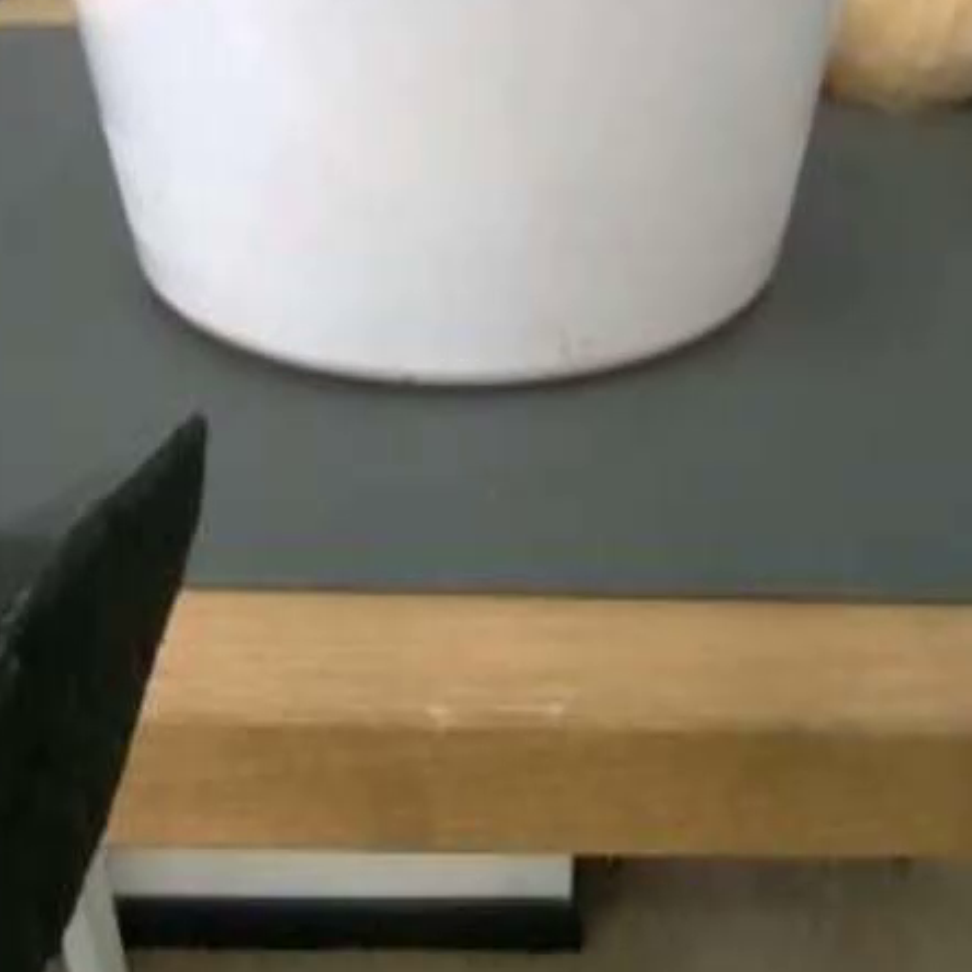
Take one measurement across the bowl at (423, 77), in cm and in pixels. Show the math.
Real size ≈ 18.3 cm
Edges: (93, 77), (822, 77)
Apparent size = 822 - 93 = 729 px
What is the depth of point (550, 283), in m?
0.254
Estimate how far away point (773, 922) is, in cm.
114.7
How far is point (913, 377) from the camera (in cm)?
28.1
